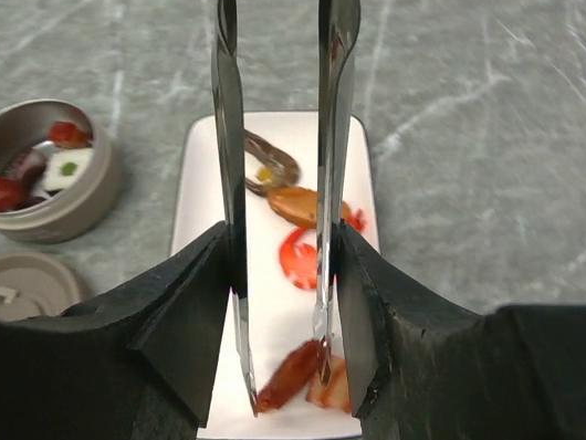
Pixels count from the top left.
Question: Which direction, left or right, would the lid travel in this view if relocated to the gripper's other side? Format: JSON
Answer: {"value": "right"}

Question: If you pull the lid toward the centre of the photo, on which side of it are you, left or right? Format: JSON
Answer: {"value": "right"}

